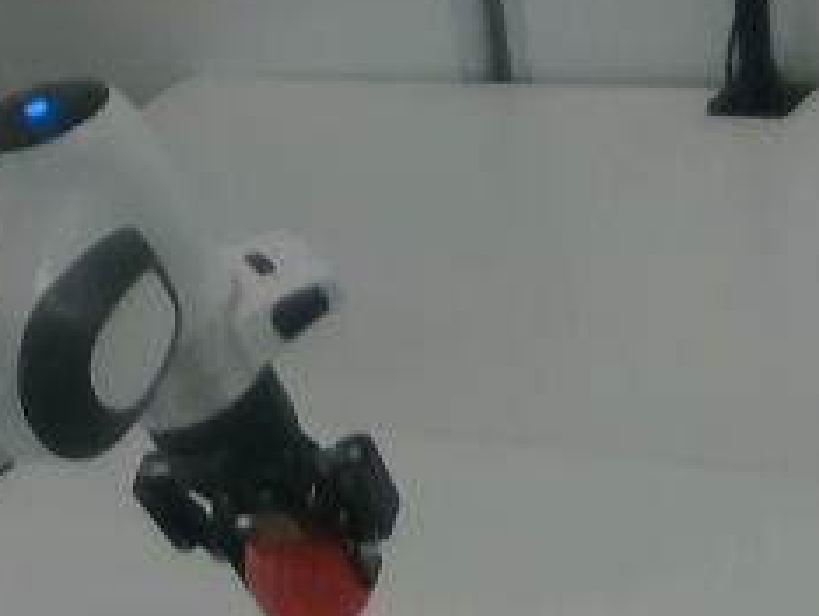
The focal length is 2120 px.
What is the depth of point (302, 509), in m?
1.145
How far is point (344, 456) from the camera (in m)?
1.123
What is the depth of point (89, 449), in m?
0.972
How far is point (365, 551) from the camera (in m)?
1.177
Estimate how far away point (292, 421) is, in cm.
112.1
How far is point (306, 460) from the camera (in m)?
1.127
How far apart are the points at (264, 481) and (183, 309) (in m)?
0.141
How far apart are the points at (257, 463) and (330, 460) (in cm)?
4.3
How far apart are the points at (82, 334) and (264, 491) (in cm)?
22.1
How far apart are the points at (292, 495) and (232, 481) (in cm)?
4.7
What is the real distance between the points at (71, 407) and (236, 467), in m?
0.172
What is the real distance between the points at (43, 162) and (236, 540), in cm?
31.7
